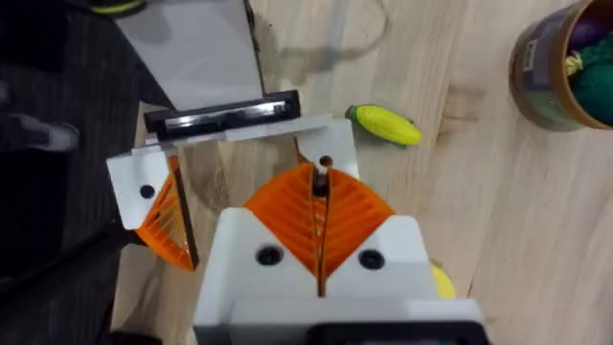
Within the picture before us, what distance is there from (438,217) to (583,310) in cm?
24.0

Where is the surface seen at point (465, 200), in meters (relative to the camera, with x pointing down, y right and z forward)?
(0.043, 0.195, 0.443)

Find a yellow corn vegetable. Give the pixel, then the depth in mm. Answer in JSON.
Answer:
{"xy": [384, 125], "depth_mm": 398}

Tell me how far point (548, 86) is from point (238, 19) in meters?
0.333

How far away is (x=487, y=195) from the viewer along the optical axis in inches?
17.45

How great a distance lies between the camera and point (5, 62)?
1.221m

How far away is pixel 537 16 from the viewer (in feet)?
1.379

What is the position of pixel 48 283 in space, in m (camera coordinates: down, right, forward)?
(0.092, -0.208, 0.277)

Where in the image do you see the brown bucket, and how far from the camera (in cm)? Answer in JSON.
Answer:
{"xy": [561, 71], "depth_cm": 33.5}

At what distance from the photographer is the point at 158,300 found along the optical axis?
1.463ft

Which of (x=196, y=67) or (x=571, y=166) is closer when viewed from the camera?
(x=196, y=67)

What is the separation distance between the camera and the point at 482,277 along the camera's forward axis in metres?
0.455

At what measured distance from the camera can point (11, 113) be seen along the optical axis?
4.065ft

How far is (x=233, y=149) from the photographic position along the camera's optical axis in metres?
0.428

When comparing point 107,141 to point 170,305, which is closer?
point 170,305

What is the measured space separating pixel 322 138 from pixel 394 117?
0.177 meters

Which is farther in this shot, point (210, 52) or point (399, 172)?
point (399, 172)

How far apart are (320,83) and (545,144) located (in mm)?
292

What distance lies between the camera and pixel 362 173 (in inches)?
17.14
